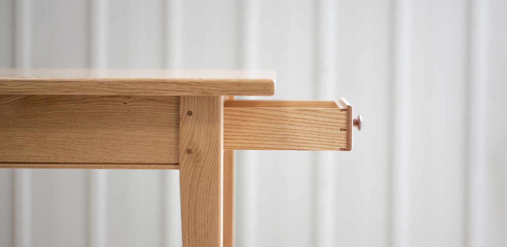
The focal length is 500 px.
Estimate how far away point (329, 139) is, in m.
0.782
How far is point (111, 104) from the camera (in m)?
0.725
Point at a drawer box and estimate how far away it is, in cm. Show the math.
Position in the image: (287, 125)
Endpoints: (223, 125), (351, 125)
Apparent size = 351 − 223 = 128 px
Actual size ≈ 20.0 cm
Distance = focal length × actual size / apparent size = 500 × 20.0 / 128 = 78.1 cm
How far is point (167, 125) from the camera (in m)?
0.729
